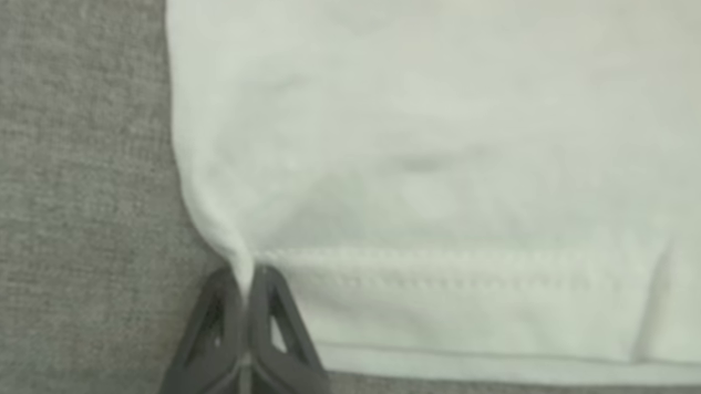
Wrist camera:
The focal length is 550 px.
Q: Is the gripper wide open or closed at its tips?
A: Closed, pinching the fabric
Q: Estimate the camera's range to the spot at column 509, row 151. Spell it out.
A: Ten centimetres
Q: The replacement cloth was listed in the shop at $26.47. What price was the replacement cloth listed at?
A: $26.47
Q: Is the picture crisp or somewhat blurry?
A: Somewhat blurry
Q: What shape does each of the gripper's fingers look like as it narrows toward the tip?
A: A tapered triangle
